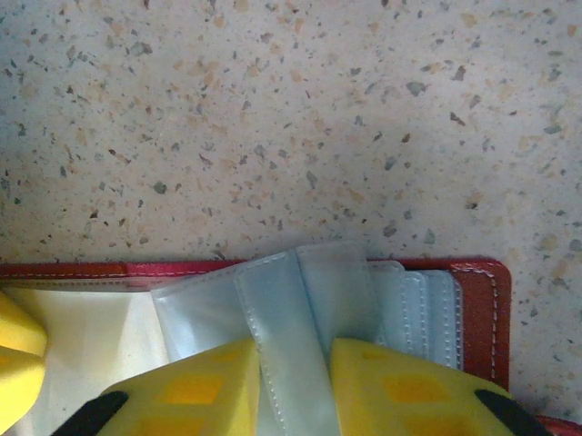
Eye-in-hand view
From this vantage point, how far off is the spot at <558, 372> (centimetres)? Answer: ~8.8 centimetres.
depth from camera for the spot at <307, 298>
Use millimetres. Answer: ~91 millimetres.
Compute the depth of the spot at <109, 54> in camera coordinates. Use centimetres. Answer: ~9.5 centimetres.
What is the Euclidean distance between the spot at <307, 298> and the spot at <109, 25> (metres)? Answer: ~0.089 metres.
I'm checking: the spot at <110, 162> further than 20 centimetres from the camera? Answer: No.
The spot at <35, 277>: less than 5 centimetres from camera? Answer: No.
